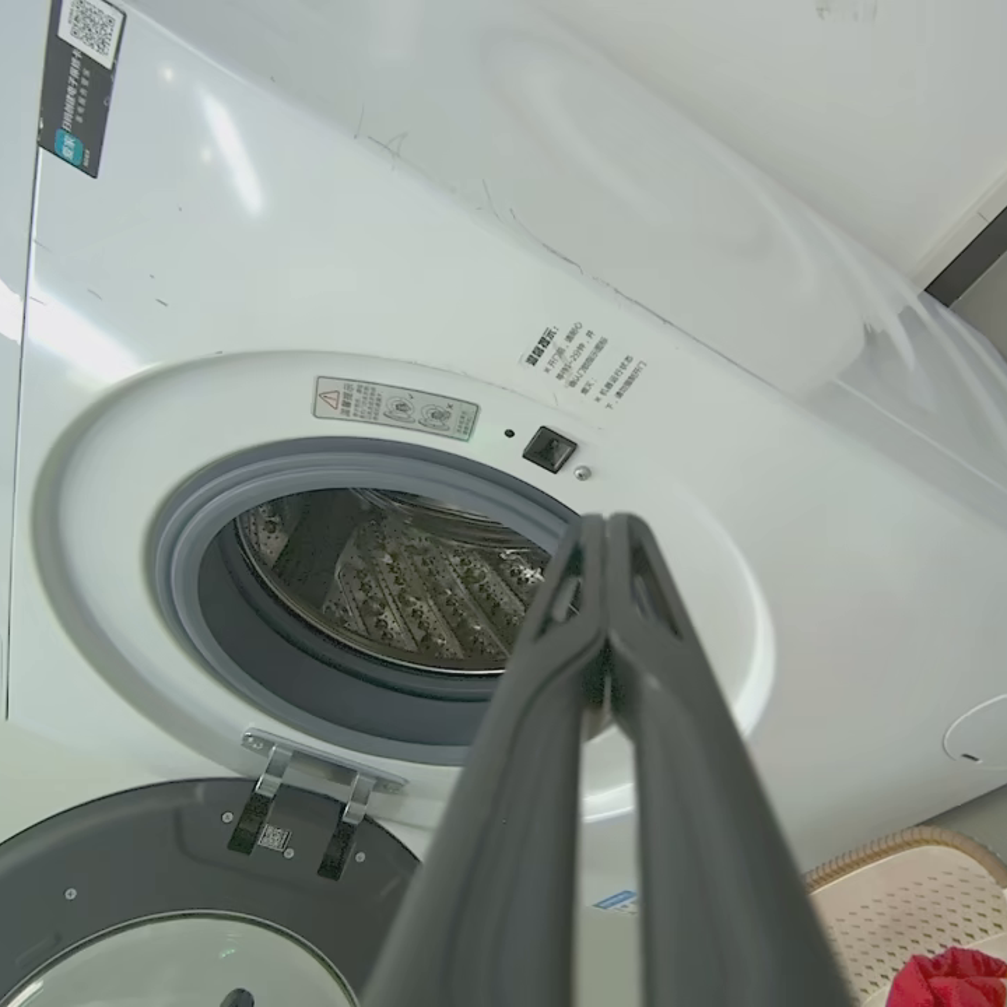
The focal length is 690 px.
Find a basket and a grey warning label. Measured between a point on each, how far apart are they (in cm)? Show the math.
Basket: at (916, 893), depth ≈ 47.7 cm
Grey warning label: at (351, 400), depth ≈ 34.5 cm
Offset in the image plane ≈ 48.2 cm
Depth offset = 47.7 − 34.5 = 13.2 cm
Straight-line distance = √(offset in the image plane² + depth offset²) = √(48.2² + 13.2²) = 50.0 cm
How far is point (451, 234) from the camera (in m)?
0.267
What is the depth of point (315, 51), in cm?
27.4
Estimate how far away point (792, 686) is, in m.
0.447
